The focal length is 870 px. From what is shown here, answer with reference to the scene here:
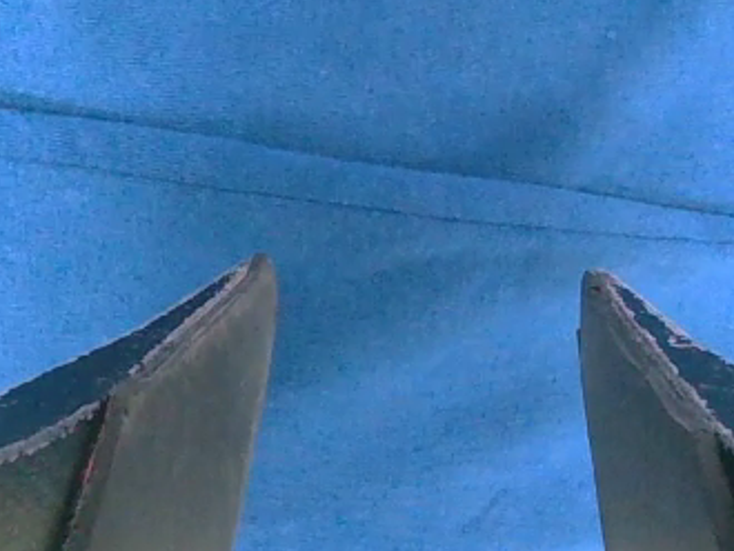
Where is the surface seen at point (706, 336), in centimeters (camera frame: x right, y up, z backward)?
(8.5, -1.6, -21.4)

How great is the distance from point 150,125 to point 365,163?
40 mm

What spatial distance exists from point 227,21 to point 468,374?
0.306ft

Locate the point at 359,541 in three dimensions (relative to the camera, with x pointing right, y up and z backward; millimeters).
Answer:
(-1, -60, -207)

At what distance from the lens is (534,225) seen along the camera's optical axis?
7.31 inches

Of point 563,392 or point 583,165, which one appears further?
point 563,392

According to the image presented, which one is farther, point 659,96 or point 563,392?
point 563,392

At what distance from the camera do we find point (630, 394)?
0.336 ft

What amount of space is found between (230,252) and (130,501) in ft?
0.27

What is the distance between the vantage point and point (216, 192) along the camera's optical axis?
16.3 centimetres

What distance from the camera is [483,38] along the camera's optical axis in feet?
0.55

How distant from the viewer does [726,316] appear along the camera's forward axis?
0.21 meters

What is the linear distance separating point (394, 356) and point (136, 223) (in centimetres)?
6.1

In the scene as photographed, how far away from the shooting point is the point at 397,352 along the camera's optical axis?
18.9 centimetres

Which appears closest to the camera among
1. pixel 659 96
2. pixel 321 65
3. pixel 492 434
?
pixel 321 65

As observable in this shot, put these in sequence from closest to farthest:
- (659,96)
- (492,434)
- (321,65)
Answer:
(321,65) → (659,96) → (492,434)

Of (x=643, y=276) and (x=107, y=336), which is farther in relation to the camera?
(x=643, y=276)

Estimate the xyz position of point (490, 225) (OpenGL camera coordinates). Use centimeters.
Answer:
(2.6, 1.1, -18.2)

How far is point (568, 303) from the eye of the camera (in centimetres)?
19.7

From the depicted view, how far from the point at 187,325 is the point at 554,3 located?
10.0cm

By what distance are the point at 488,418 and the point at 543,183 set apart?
0.189 feet

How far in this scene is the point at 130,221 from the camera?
0.16m

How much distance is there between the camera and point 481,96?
0.17 meters
